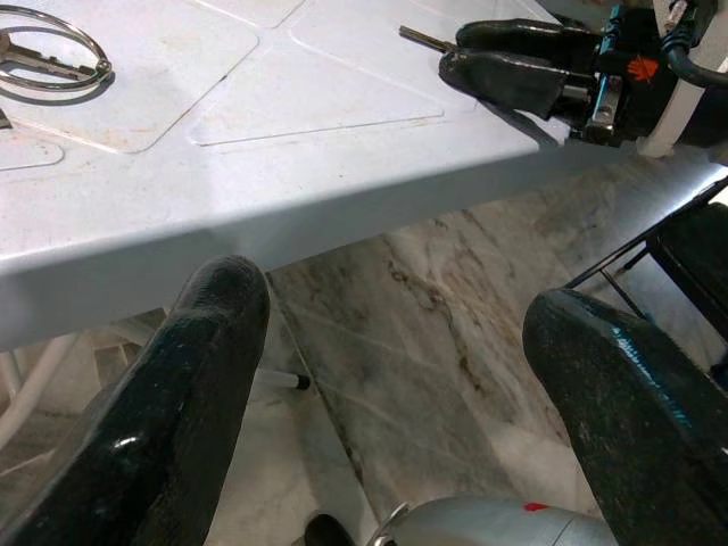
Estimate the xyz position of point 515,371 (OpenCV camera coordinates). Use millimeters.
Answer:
(345, 230, 1119)

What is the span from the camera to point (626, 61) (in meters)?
0.225

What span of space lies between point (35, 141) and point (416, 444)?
884 millimetres

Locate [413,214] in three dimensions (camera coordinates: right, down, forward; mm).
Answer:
(19, -29, 219)

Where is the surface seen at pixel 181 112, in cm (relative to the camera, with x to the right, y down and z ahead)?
(-7.1, -6.1, 17.0)

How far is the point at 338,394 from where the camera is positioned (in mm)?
914

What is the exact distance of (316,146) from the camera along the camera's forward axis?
7.36 inches

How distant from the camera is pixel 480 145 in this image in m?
0.227

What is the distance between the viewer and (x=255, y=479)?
30.92 inches

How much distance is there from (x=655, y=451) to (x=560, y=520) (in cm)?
34.8

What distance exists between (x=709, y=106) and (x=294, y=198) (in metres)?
0.203

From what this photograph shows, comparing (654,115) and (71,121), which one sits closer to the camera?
(71,121)

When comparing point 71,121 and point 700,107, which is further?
point 700,107

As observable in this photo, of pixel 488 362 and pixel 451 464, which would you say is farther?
pixel 488 362

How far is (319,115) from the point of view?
19.9cm

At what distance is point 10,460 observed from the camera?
0.667 meters

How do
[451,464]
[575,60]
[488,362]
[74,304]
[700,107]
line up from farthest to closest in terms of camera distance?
[488,362], [451,464], [575,60], [700,107], [74,304]

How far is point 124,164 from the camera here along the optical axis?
147 mm

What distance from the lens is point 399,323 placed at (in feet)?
3.488

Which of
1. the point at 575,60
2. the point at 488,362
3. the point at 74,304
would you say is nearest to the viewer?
the point at 74,304

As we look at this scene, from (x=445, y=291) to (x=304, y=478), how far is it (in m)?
0.572

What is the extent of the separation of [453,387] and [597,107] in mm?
859

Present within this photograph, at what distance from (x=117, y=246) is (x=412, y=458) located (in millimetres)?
862
